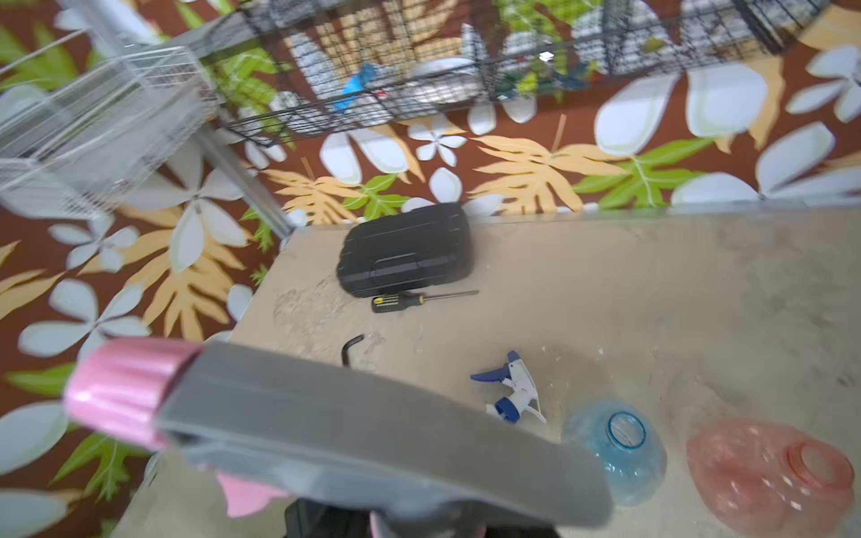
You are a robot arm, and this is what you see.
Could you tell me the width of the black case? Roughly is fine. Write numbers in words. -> fourteen centimetres
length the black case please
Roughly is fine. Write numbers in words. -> twenty-four centimetres
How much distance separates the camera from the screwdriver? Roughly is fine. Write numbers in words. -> fifty-three centimetres
